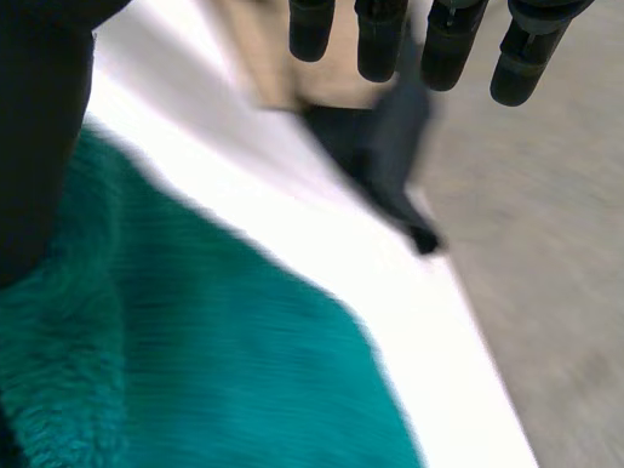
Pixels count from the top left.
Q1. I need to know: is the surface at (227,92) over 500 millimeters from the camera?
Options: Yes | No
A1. No

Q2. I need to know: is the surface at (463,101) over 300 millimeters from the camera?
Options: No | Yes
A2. Yes

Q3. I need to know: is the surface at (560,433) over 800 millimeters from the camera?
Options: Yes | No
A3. No

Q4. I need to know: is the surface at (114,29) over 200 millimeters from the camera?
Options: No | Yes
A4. Yes

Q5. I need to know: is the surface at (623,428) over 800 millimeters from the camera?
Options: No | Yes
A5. No

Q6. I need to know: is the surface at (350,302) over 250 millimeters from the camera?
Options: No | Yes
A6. Yes

